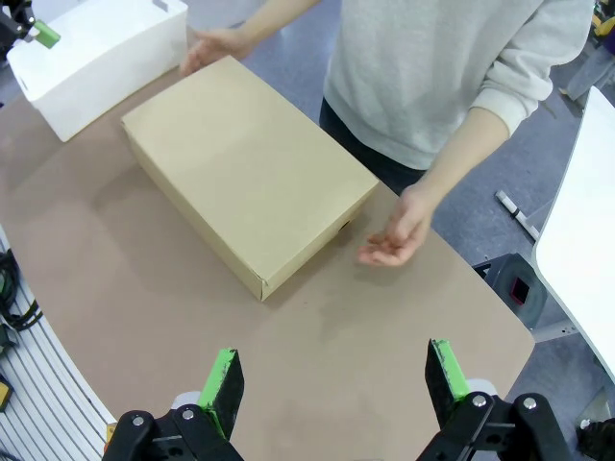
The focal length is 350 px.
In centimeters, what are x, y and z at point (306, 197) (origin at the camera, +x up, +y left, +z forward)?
(5.4, -1.0, 42.1)

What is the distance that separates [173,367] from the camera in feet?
1.485

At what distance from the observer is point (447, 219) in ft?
5.127

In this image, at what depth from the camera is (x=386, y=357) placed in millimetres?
469

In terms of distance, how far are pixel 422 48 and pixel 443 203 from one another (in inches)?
49.64

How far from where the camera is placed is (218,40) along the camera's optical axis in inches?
19.71

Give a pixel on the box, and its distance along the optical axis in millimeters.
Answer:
(245, 162), 437 millimeters

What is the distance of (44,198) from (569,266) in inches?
39.15

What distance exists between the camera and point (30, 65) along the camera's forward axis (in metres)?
0.575

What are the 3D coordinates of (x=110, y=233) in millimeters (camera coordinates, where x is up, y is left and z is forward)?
(13, 304, 515)

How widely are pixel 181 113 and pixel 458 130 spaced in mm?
397

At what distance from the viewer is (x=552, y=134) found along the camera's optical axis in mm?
1807

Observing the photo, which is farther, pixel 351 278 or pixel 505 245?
pixel 505 245

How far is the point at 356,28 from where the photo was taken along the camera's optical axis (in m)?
0.494

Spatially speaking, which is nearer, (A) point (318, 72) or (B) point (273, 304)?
(B) point (273, 304)

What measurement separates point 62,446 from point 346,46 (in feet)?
2.887

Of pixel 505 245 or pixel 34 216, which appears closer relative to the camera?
pixel 34 216

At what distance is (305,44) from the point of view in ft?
6.248
